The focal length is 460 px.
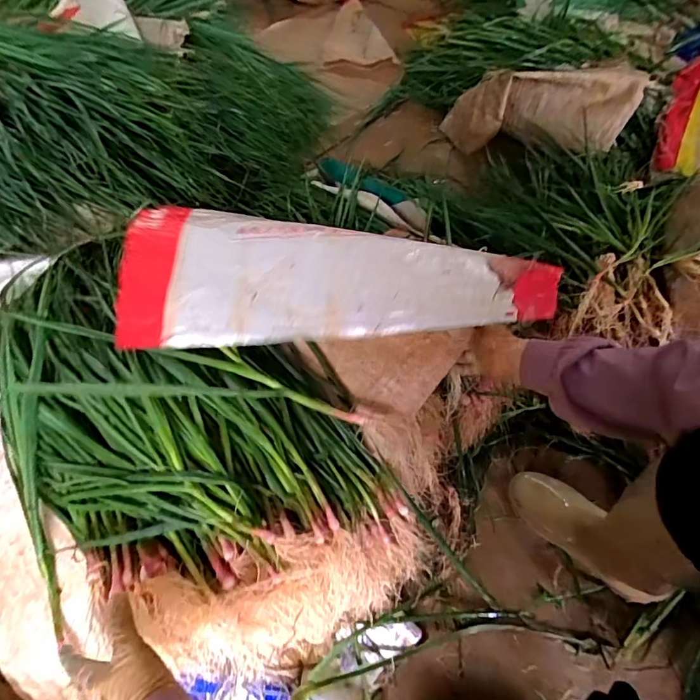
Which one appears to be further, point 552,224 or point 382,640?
point 552,224

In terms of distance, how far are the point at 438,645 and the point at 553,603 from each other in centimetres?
17.7

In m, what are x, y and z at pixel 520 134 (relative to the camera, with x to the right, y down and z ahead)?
(0.445, -0.563, 1.196)

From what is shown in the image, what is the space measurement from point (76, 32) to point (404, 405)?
3.703ft

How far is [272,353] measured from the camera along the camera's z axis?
62.7 centimetres

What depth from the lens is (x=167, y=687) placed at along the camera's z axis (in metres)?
0.38

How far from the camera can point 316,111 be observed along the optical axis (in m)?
1.31

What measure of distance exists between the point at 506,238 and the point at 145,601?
77.7 centimetres

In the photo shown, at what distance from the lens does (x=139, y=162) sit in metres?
0.86

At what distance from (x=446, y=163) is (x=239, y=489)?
1.06 meters

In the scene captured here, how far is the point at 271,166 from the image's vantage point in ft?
3.65

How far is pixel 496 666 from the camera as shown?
623 millimetres

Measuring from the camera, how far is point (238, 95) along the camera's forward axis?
107.2 cm

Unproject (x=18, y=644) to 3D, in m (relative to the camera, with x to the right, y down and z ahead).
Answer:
(-0.415, 0.369, 0.574)

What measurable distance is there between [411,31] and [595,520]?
185.0 centimetres

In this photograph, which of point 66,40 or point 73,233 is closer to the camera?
point 73,233

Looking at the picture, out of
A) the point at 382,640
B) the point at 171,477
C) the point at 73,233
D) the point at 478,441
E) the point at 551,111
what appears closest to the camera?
the point at 171,477

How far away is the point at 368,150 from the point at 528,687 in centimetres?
122.9

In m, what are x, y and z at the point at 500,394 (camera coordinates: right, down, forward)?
(0.237, 0.069, 0.720)

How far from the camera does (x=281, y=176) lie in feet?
3.71

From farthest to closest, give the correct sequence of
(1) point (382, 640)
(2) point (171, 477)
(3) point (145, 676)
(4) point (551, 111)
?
(4) point (551, 111) > (1) point (382, 640) > (2) point (171, 477) > (3) point (145, 676)

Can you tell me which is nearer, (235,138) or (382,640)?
(382,640)

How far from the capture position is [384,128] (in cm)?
134.0
